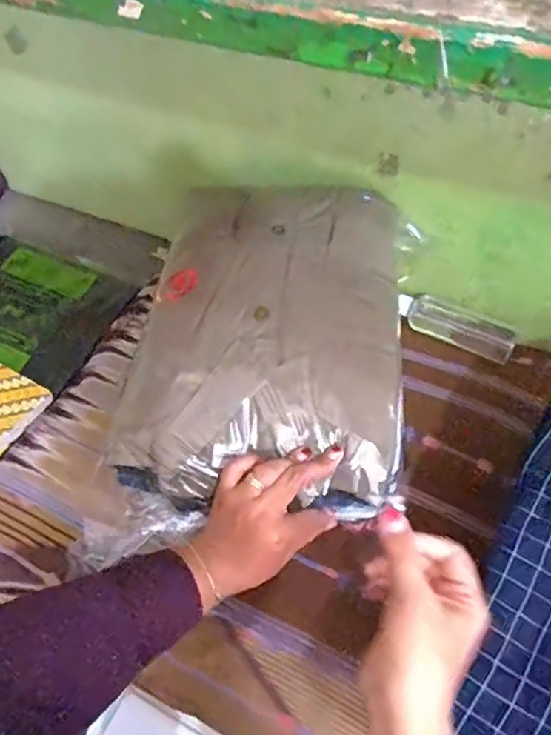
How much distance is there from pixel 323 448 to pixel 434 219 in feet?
1.19

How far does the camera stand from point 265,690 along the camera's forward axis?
526 millimetres

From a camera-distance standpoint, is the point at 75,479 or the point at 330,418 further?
the point at 75,479

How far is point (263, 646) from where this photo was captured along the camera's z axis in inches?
20.62

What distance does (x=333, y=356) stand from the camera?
50.5 cm

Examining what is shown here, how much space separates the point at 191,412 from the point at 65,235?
21.98 inches

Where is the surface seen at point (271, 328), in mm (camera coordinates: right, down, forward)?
(-4, -36, 514)

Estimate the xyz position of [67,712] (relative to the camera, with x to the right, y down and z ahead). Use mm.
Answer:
(-154, 255, 415)

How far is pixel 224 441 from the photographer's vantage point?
488 mm

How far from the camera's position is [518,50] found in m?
0.22

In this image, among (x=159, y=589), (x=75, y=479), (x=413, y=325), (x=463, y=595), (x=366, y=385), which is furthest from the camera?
(x=413, y=325)

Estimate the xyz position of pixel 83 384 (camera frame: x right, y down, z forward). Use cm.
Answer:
(-25.0, 2.2, 73.0)

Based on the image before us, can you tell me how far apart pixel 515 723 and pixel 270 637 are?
0.717 ft

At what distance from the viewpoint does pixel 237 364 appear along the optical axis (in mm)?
504

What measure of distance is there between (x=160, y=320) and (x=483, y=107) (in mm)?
380

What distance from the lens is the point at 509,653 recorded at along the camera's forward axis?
0.41m

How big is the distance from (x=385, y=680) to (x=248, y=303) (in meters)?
0.33

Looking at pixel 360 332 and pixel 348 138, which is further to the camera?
pixel 348 138

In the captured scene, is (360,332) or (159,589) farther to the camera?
(360,332)

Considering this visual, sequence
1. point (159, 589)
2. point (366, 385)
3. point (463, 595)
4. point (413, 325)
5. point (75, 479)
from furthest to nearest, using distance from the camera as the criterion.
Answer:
point (413, 325), point (75, 479), point (366, 385), point (159, 589), point (463, 595)

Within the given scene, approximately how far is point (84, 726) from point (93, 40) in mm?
876

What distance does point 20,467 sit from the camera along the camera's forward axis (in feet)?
2.12

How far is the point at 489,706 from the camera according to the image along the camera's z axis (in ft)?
1.29
